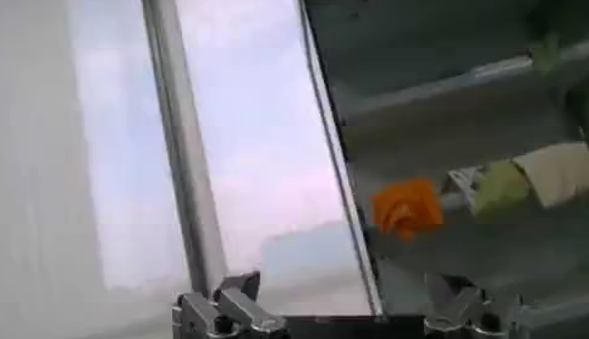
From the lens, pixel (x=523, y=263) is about 1.40 m away.
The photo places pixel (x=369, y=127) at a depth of 1.40 m.
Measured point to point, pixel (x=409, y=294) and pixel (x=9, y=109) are 2.02 m apart.
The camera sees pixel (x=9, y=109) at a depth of 2.02 m.
